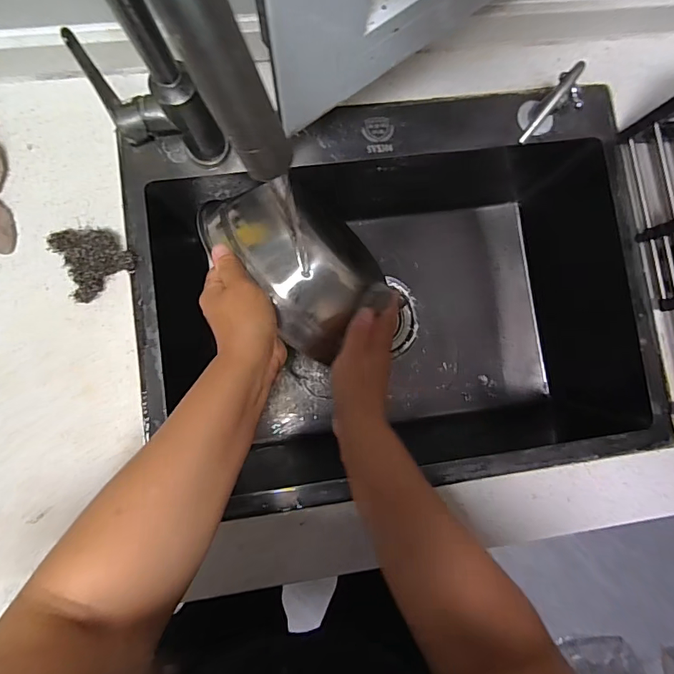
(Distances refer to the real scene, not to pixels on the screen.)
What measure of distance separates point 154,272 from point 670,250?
1.922ft

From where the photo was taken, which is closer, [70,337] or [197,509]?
[197,509]

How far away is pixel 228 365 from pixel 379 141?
333mm

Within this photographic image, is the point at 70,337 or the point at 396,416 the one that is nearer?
the point at 70,337

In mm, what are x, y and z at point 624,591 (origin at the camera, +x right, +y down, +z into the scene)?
(813, 713, 1268)

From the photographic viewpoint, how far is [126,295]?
481 millimetres

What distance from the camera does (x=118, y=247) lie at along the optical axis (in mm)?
475

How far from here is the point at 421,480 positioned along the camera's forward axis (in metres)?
0.37

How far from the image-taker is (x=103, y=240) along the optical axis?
0.46 m

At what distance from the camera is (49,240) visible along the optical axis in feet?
1.51

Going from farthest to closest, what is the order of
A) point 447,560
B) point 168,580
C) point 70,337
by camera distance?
point 70,337, point 447,560, point 168,580

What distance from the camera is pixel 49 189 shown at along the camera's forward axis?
1.574ft

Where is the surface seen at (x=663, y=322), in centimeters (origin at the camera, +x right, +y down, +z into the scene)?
(39.6, -1.9, 52.2)

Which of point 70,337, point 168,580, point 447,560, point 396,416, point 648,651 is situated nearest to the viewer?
point 168,580

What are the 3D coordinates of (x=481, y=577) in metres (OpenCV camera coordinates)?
(0.108, 0.178, 0.336)

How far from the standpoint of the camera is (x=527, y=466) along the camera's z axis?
0.51 m

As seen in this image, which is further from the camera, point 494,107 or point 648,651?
point 648,651

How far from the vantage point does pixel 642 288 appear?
52.9 centimetres

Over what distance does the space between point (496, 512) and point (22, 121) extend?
2.251 ft

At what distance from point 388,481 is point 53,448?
0.35 metres

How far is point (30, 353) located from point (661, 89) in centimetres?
81.3

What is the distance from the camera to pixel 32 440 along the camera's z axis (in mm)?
470

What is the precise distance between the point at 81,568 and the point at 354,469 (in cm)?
20.4
